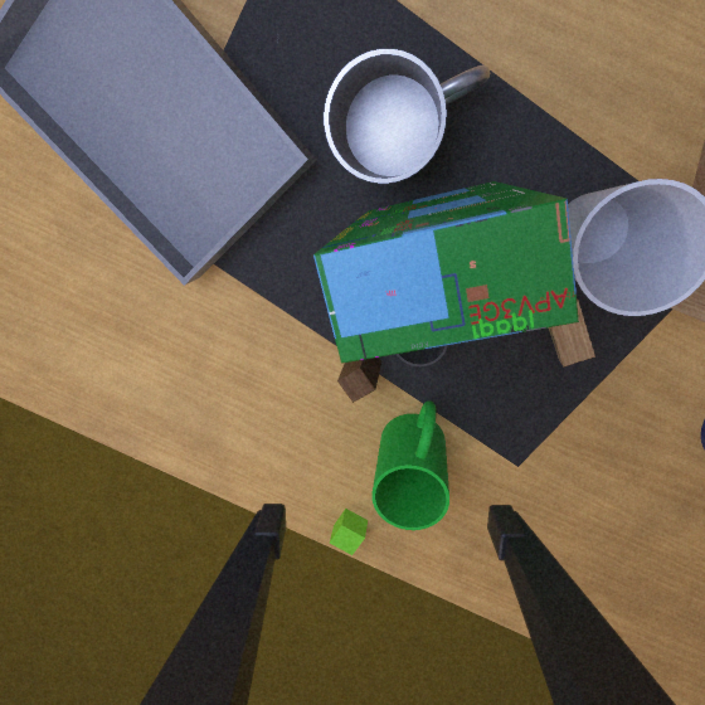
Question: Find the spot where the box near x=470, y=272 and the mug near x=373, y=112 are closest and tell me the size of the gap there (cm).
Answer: 2.0

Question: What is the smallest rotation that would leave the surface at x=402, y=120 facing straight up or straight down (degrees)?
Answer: 0

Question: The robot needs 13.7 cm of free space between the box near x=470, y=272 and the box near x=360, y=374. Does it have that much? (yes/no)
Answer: No.

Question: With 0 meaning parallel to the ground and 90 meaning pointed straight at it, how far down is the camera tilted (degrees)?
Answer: 68

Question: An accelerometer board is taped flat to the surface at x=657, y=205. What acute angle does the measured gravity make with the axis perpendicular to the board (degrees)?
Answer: 83

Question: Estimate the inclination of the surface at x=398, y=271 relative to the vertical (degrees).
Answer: 90

